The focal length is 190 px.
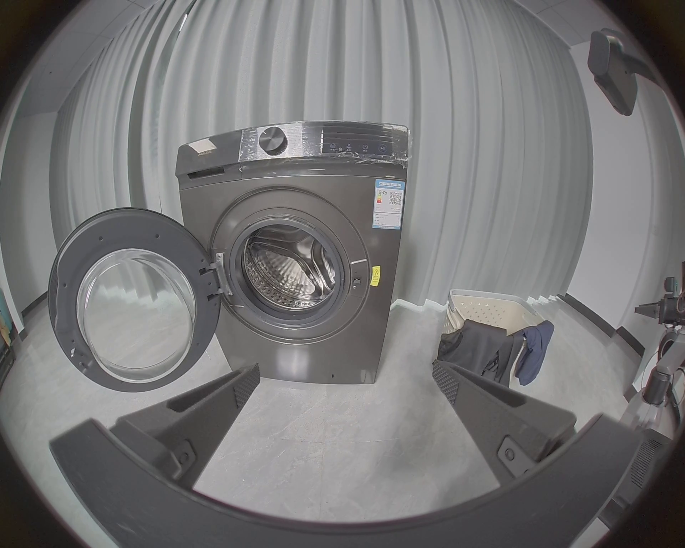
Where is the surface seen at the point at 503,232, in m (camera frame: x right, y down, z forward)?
(1.075, -0.272, 0.980)

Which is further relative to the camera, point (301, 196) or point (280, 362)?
point (280, 362)

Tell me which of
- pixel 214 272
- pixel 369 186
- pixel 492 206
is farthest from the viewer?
pixel 492 206

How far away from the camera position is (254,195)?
39.1cm

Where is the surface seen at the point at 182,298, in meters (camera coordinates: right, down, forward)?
(-0.397, 0.062, 0.372)

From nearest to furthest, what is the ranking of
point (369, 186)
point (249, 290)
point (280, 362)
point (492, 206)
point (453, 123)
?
point (369, 186)
point (249, 290)
point (280, 362)
point (453, 123)
point (492, 206)

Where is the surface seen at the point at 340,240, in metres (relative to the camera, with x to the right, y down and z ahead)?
(-0.004, -0.079, 0.440)

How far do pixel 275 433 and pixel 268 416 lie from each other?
0.227 feet

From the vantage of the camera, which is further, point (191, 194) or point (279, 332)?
point (279, 332)

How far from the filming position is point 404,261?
1077mm

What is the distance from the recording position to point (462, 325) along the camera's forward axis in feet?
1.659

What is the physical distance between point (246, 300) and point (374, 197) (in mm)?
448

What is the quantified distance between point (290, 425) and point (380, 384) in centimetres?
37.0

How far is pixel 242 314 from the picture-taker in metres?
0.534

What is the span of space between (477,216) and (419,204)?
406 millimetres

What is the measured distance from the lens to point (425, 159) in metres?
0.862

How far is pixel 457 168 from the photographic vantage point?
859 mm

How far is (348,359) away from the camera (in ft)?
1.930

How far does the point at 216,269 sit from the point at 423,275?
1.053 metres

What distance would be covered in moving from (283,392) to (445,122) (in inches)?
57.52

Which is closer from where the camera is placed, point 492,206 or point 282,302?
point 282,302

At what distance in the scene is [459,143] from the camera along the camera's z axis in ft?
2.622

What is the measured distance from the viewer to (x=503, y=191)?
89.8 cm
